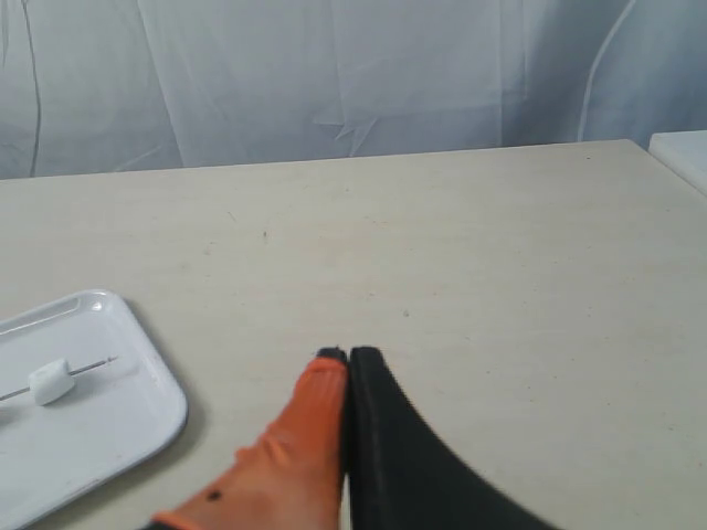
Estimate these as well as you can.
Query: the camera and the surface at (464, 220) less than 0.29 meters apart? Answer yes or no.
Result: no
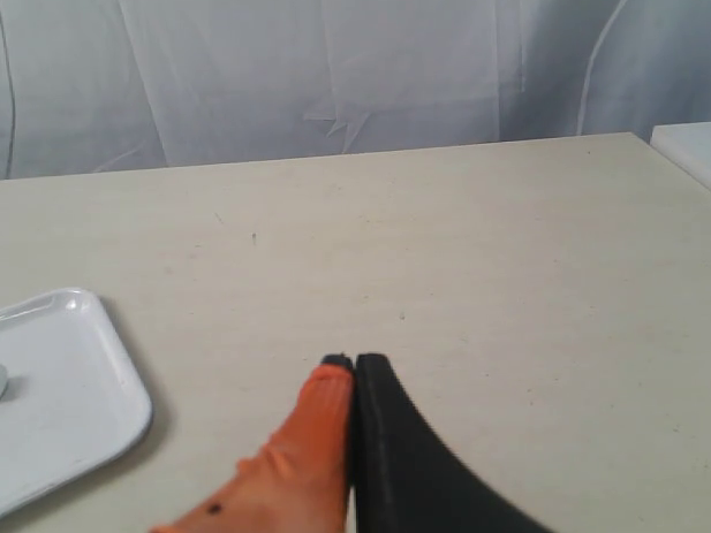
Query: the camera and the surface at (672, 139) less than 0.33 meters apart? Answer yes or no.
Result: no
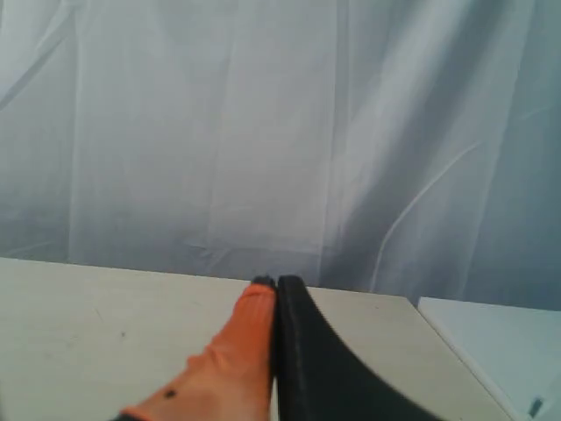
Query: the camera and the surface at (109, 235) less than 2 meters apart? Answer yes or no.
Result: yes
